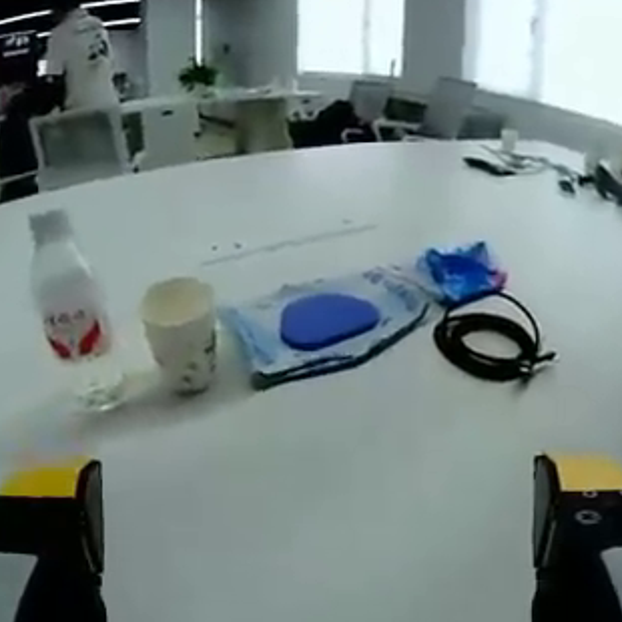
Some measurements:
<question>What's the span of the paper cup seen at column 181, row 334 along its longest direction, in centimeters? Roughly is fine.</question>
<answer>roughly 10 centimeters</answer>
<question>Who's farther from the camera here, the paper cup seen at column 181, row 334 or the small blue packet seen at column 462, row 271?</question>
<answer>the small blue packet</answer>
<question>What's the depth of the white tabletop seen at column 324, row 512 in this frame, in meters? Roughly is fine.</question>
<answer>roughly 0.26 meters</answer>
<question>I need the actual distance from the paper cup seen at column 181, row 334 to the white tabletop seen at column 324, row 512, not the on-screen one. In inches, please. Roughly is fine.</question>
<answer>roughly 7 inches</answer>
